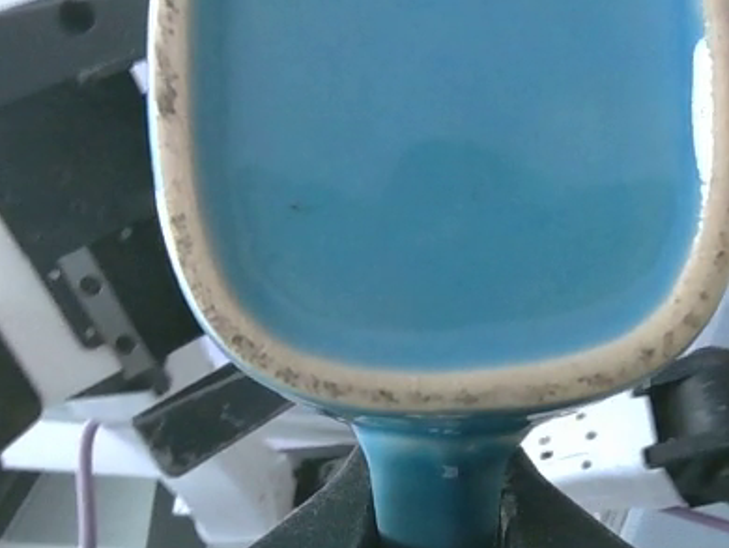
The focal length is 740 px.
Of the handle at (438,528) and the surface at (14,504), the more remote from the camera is the surface at (14,504).
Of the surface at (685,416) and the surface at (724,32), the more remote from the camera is the surface at (685,416).
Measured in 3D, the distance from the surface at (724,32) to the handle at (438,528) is 6.6 cm.
